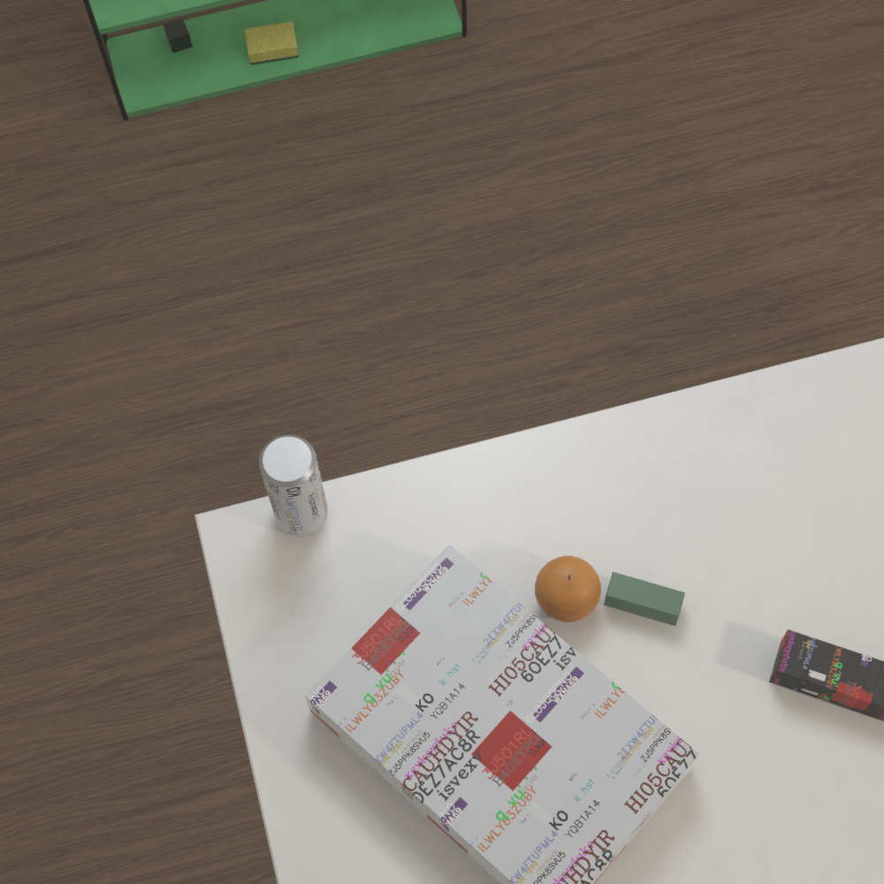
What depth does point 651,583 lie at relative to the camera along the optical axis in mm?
1568

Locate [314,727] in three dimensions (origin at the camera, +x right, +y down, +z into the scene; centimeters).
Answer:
(-12.0, 26.9, 154.8)

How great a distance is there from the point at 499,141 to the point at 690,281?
0.418 metres

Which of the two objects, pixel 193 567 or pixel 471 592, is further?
pixel 193 567

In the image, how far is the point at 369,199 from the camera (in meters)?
2.799

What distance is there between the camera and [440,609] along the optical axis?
5.037 ft

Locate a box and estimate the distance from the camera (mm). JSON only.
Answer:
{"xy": [500, 730], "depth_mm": 1488}

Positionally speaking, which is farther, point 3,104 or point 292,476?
point 3,104

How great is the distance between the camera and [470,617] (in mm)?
1532

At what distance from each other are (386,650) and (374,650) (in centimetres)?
1.1

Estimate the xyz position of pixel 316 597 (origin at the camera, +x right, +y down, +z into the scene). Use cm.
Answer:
(-12.1, 15.1, 160.1)

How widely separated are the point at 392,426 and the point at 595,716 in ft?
3.895

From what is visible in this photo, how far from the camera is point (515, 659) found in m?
1.514

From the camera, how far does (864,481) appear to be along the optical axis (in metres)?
1.637

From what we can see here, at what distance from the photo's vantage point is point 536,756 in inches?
58.16

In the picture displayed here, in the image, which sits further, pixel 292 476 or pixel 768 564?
pixel 768 564

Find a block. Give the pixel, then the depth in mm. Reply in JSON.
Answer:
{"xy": [643, 598], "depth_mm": 1562}

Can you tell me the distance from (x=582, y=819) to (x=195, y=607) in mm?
1170

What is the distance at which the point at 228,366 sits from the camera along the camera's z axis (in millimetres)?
2676
